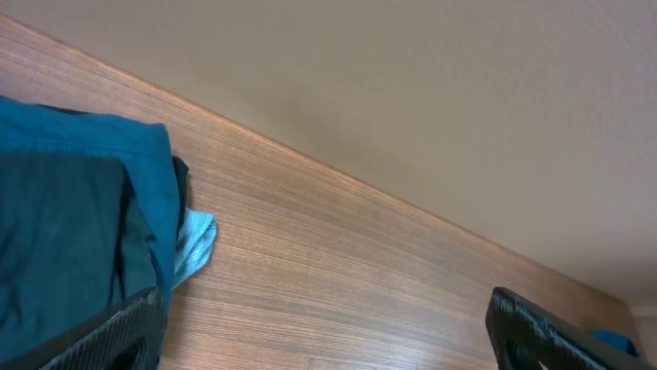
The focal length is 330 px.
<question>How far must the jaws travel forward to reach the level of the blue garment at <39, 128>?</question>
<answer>~19.5 cm</answer>
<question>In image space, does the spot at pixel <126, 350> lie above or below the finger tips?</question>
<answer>Below</answer>
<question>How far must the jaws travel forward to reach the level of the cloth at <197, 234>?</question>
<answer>~23.0 cm</answer>
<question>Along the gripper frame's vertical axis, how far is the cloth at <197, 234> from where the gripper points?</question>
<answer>Down: 13.5 cm</answer>
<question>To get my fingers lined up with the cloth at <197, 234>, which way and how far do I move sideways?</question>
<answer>Left: 14.2 cm</answer>
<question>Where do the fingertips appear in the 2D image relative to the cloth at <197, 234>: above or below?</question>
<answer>Below</answer>
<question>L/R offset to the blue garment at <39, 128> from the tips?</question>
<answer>Left: 23.9 cm</answer>
